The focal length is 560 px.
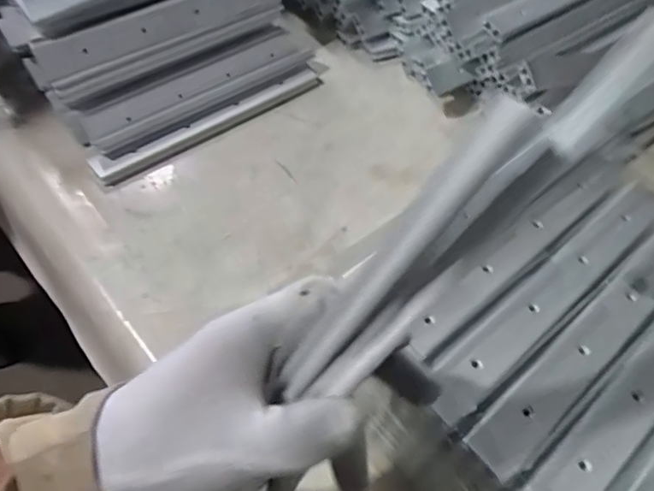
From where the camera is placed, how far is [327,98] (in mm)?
606

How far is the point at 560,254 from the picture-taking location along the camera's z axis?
385 millimetres

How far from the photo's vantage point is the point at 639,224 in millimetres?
408

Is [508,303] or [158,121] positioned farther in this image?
[158,121]

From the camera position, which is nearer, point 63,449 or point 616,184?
point 63,449

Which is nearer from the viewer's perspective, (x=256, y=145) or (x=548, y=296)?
(x=548, y=296)

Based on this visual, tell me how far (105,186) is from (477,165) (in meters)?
0.40

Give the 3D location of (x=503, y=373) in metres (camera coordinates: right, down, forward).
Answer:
(0.106, 0.077, 0.336)

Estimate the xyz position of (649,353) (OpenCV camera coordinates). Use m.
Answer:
(0.202, 0.068, 0.351)

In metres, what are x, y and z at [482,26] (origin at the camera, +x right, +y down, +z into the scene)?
(0.154, -0.217, 0.556)

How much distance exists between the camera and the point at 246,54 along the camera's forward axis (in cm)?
58.6

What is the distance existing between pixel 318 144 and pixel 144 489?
15.91 inches

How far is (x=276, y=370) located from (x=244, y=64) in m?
0.44

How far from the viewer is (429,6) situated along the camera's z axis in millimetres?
603

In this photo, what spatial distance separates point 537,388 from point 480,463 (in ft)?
0.19

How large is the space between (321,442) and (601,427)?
0.20 meters

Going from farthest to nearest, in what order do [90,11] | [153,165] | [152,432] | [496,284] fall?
[153,165] > [90,11] > [496,284] > [152,432]

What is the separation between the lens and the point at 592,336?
1.163 ft

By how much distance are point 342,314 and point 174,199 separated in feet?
1.08

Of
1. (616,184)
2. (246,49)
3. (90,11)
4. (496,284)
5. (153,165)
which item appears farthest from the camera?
(246,49)

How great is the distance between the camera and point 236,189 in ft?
1.69

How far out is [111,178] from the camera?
498 mm

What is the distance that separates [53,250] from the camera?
18.14 inches
